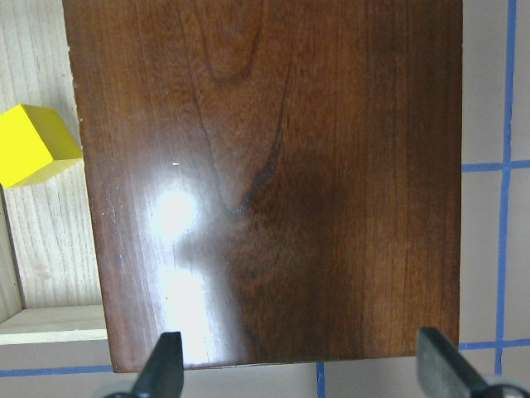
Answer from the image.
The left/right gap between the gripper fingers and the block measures 7.7 inches to the left.
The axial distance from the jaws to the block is 5.8 inches.
